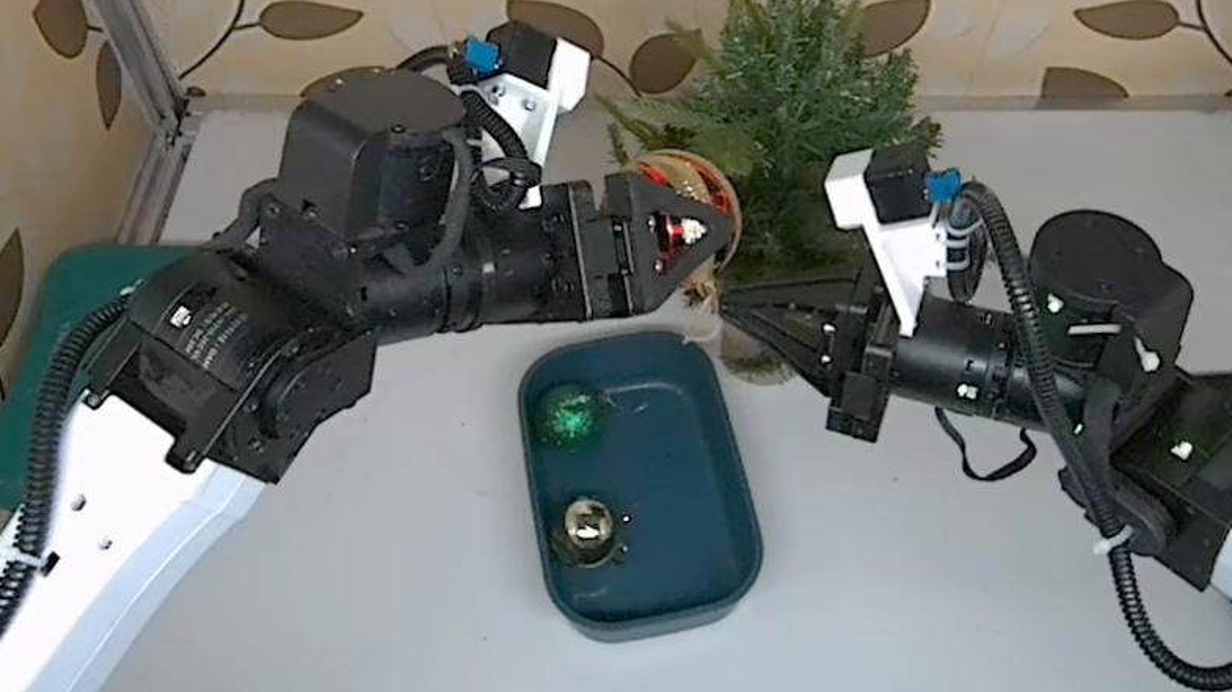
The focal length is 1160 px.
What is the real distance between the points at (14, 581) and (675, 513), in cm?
59.5
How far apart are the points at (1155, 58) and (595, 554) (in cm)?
79.3
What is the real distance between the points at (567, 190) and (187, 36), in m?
0.847
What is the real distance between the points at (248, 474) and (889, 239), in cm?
31.4
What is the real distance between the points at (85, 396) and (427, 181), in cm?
15.0
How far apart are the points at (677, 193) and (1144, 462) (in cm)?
25.6
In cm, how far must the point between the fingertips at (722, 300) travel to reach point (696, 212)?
8.5
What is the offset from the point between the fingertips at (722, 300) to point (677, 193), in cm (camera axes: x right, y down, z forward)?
-2.7, -5.9, -6.0
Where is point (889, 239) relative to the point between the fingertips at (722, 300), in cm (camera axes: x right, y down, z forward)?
7.7, -3.6, -7.9
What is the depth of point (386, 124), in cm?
43.9
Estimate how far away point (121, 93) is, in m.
1.209
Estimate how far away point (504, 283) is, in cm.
52.9
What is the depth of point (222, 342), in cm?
42.6
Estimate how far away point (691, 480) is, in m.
0.962
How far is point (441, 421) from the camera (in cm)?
98.7
